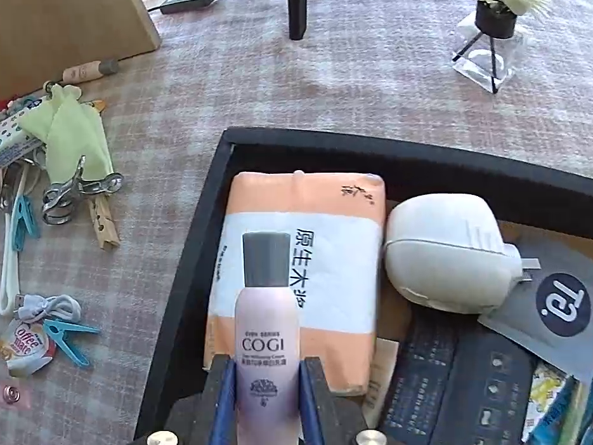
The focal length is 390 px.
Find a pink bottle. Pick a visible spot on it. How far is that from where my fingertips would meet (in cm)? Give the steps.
Where the fingertips would meet: at (269, 373), depth ≈ 12.9 cm
Pink bottle: at (266, 318), depth ≈ 11.3 cm
Ahead = object depth - fingertip depth = 11.3 - 12.9 = -1.6 cm
Right of the fingertips ≈ -0.1 cm
Down from the fingertips ≈ -2.1 cm
Straight-line distance = √(ahead² + right² + down²) = √((-1.6)² + (-0.1)² + (-2.1)²) = 2.6 cm
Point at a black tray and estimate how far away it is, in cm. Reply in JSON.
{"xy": [524, 192], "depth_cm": 17.3}
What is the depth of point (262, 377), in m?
0.111
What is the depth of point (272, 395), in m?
0.111
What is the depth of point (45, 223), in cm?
31.3
